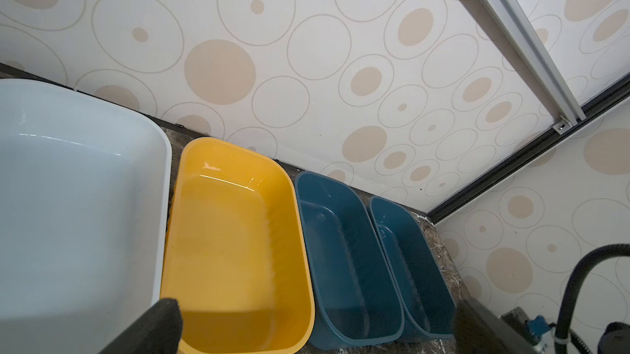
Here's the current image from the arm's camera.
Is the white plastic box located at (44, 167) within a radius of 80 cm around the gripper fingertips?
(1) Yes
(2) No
1
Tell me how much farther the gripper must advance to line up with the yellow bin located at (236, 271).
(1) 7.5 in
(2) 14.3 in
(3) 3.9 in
1
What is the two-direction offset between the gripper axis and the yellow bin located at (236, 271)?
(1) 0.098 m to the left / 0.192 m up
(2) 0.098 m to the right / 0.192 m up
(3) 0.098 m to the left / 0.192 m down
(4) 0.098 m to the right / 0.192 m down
3
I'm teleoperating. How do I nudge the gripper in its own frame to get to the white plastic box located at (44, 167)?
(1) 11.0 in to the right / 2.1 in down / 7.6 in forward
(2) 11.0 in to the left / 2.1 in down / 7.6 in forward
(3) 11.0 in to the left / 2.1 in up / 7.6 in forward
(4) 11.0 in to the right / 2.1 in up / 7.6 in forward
2
